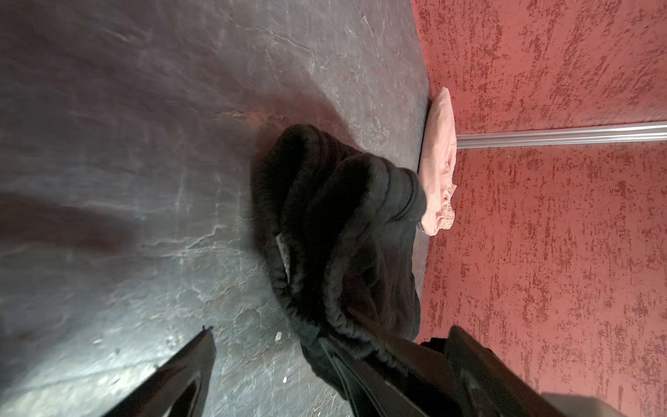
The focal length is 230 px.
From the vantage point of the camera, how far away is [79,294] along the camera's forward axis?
95 millimetres

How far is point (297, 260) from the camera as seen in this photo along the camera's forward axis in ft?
0.467

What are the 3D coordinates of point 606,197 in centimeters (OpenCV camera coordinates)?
(74.2, -2.3, 63.1)

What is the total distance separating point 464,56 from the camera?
523mm

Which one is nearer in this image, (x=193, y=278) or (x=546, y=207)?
(x=193, y=278)

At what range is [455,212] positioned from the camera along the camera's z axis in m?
0.799

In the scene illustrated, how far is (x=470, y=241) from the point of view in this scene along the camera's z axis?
0.758m

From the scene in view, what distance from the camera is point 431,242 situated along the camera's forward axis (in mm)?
811

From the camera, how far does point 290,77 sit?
7.22 inches

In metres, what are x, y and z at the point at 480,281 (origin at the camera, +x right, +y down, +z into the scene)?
(0.460, 0.215, 0.719)

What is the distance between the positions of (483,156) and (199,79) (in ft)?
2.958

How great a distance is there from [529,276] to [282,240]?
2.656 ft

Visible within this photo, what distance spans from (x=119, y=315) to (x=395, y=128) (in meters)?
0.395

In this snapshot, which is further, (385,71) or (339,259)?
(385,71)

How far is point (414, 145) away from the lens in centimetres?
51.9

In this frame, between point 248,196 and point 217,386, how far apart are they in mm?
117

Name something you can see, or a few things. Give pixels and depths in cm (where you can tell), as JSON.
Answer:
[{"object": "black waistband", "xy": [343, 216]}, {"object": "pink shorts", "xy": [438, 162], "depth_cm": 55.0}]

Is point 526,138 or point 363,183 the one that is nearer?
point 363,183
